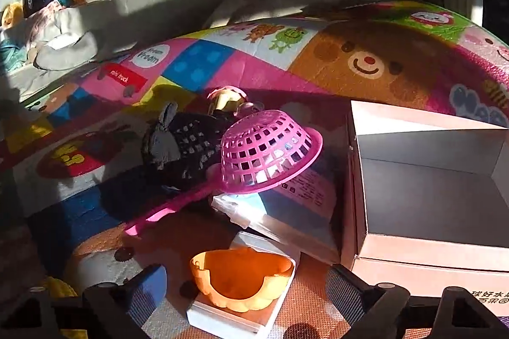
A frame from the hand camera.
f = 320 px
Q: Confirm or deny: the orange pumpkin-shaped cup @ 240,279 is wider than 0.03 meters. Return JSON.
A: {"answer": true}
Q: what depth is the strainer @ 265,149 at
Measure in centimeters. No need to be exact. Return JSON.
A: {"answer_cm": 20}
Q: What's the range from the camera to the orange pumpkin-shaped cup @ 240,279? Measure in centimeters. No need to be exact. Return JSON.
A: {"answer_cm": 17}
